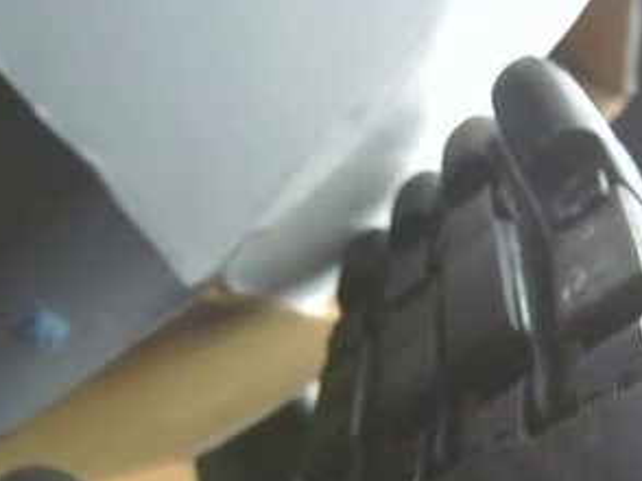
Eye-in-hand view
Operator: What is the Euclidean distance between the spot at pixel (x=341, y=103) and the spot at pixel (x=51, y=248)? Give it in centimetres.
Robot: 28.6cm.
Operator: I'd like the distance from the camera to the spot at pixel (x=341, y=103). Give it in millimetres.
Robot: 158mm.
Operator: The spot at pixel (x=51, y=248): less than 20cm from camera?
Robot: No.
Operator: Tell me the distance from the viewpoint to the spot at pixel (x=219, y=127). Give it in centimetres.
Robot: 16.9cm.
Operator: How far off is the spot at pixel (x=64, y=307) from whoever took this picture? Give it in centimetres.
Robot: 44.6cm.
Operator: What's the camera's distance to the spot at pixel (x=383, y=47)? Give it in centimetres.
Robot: 15.7cm.
